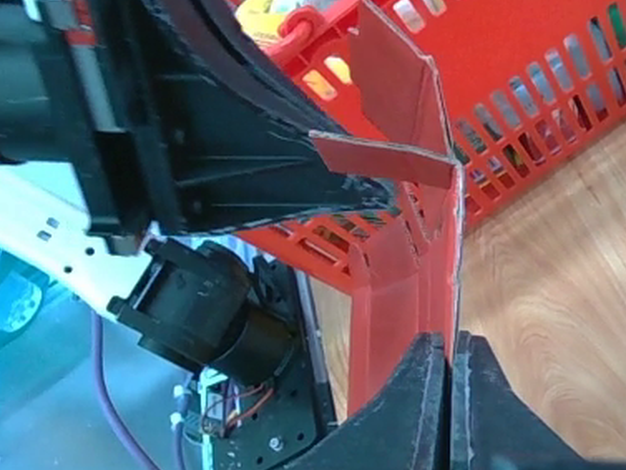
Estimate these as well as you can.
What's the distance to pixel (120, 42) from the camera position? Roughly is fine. 0.23m, roughly.
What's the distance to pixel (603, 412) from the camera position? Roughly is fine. 0.41m, roughly.
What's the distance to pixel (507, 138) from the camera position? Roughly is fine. 0.49m, roughly.
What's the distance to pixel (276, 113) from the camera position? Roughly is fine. 0.25m, roughly.
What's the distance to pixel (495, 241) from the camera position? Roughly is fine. 0.54m, roughly.
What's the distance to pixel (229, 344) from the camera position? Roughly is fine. 0.55m, roughly.
